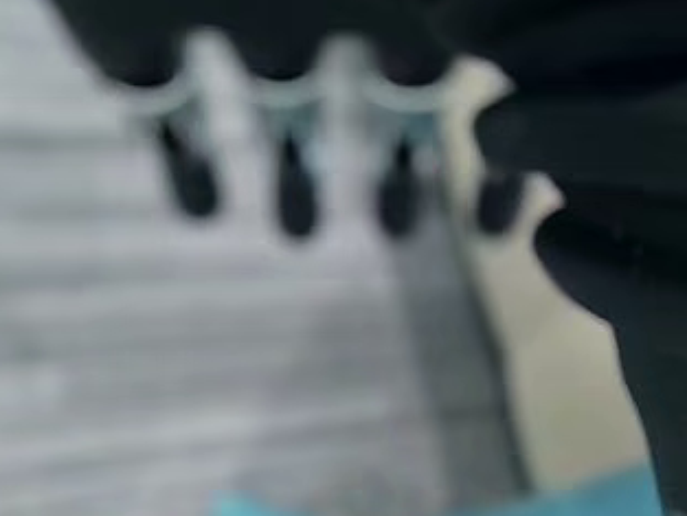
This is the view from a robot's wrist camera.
how far away is the surface at <674, 295> from the camera in this shot
A: 1.2 inches
B: 2.8 inches
C: 1.9 inches
D: 0.8 inches

B

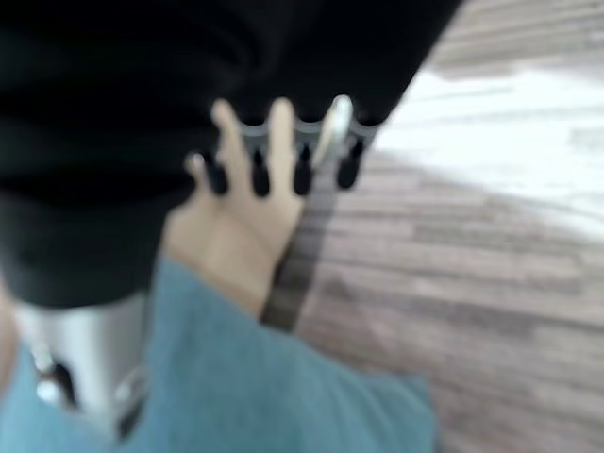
how far away is the surface at <57, 404> from the camera in this shot
A: 1.9 inches
B: 3.9 inches

B

